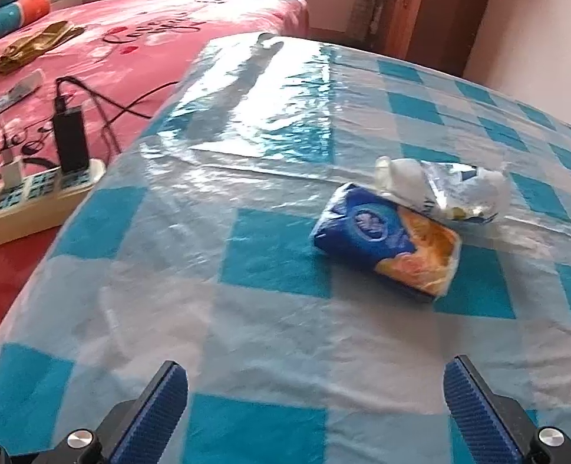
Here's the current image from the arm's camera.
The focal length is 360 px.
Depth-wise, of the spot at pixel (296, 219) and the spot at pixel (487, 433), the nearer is the spot at pixel (487, 433).
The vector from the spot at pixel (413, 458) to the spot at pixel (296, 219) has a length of 14.2 centimetres.
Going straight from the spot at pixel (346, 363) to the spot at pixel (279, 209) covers 10.1 centimetres.
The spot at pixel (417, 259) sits 17.9 centimetres from the camera.
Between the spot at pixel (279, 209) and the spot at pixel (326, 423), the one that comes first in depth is the spot at pixel (326, 423).
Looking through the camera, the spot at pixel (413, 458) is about 12.2 centimetres away.
